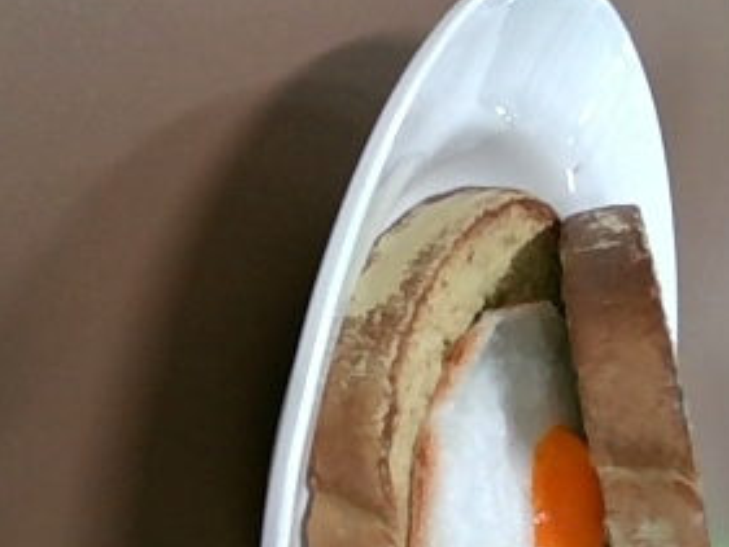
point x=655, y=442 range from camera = 7.7 inches
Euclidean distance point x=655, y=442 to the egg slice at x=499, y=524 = 1.4 inches
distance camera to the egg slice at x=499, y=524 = 7.7 inches
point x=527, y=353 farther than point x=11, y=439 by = 2.6 inches
